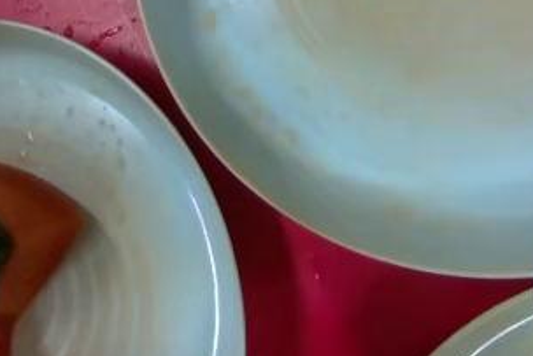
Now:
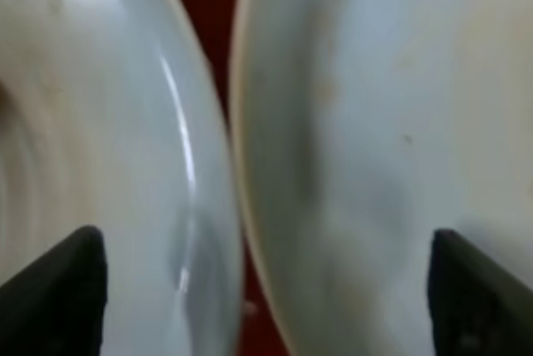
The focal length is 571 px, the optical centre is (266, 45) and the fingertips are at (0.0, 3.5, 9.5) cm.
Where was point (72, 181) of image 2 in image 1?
[138, 273]
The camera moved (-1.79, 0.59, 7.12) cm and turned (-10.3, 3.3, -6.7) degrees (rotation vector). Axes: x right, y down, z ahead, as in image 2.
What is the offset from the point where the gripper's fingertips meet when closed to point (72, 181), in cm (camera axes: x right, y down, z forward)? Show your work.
Match in image 1: (138, 273)
Lens distortion: small
Without the rotation = (138, 273) rotated by (10.3, -3.3, 6.7) degrees = (91, 146)
Parallax in y = 146 - 181 = -35 px
Pixels from centre = 146 - 45 = 101 px
Depth = (focal length · move down - pixels from centre · move ahead) / parallax = (571 · 0.59 - 101 · 7.12) / (-35) = (336.89 - 719.12) / (-35) = -382.23 / (-35) = 10.9 cm
Right of the camera = (x - centre x) · depth / focal length = (72 - 266) · 10.9 / 571 = -3.7 cm
Down from the camera = (y - centre y) · depth / focal length = (181 - 45) · 10.9 / 571 = 2.6 cm
From the fingertips = (right, down, depth) - fingertips = (-3.7, 2.6, 10.9) - (0.0, 3.5, 9.5) = (-3.7, -0.9, 1.4) cm
Between the fingers? no
